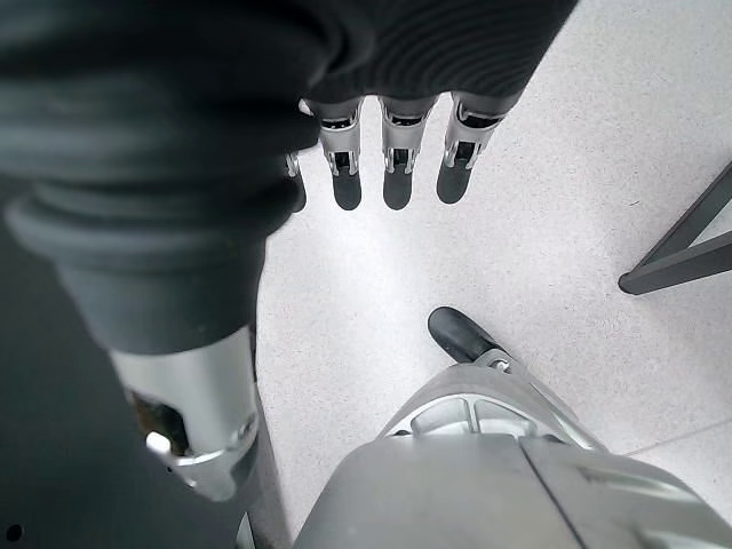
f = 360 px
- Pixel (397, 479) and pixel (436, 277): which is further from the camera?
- Pixel (436, 277)
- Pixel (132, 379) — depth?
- Roughly 6.7 centimetres
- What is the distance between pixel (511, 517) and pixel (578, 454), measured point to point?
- Roughly 3.4 centimetres
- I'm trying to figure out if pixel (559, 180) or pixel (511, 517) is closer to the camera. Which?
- Pixel (511, 517)
